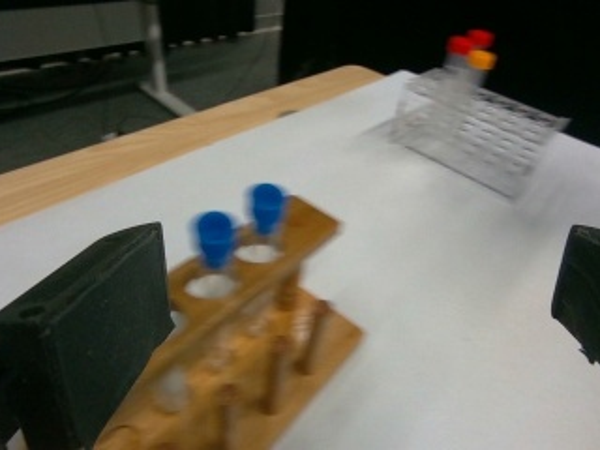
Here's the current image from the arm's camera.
how far is it the surface at (201, 59) to the surface at (252, 45)
1: 39.7 cm 2: 25.4 cm 3: 10.4 cm 4: 16.3 cm
Answer:
1
Quick one: depth of the surface at (92, 197)?
1: 17.8 cm 2: 34.5 cm 3: 67.1 cm 4: 9.2 cm
Answer:
2
Which one is farther, camera-wise: the surface at (194, 120) or the surface at (317, 265)?
1: the surface at (317, 265) 2: the surface at (194, 120)
Answer:
2
Along the viewing direction, how far away is the surface at (201, 59)?
1: 226.0 cm 2: 106.4 cm 3: 155.0 cm
Answer:
1
Please report the distance between the lens and the surface at (302, 419).
1: 22.3 cm 2: 58.0 cm 3: 36.0 cm 4: 93.4 cm
Answer:
1
Need to know how much deeper the surface at (252, 45) is than the surface at (209, 357).
1: 356.5 cm 2: 93.0 cm 3: 145.5 cm 4: 227.8 cm
Answer:
4
